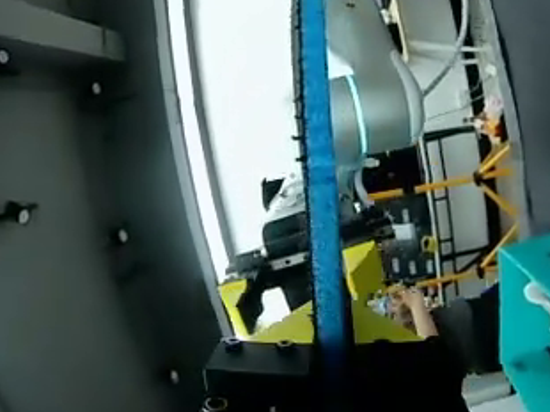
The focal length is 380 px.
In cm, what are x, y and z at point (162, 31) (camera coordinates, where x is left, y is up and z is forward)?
(101.2, 144.2, 285.6)

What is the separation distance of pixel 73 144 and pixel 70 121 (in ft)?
0.603

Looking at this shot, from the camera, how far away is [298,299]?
0.307 metres

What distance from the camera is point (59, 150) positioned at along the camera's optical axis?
2.502 metres

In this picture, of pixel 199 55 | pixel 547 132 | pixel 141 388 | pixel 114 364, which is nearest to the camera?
pixel 547 132

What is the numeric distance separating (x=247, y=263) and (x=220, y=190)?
326.6 cm

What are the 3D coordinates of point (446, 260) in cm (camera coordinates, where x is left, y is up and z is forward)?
(-153.8, -52.8, 315.0)

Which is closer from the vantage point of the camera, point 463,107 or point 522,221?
point 522,221

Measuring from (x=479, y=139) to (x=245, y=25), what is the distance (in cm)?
231.0

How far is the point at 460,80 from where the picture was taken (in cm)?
277.0

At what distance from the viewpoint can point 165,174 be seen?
123.47 inches

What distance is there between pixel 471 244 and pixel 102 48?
3609mm

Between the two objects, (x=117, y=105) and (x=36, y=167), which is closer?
(x=36, y=167)

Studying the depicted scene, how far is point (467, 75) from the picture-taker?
2.763m

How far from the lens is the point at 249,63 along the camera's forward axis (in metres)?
3.152

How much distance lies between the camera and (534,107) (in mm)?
617

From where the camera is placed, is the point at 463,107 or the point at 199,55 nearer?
the point at 463,107

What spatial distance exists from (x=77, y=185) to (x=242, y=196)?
4.915 feet

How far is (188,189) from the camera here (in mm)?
3089

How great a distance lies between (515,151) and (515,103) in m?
0.129

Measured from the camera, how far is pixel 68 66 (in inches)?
97.03

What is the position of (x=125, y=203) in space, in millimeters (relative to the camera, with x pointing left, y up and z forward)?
(1369, -5, 3228)

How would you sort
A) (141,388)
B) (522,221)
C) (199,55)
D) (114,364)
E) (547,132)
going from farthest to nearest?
1. (199,55)
2. (141,388)
3. (114,364)
4. (522,221)
5. (547,132)
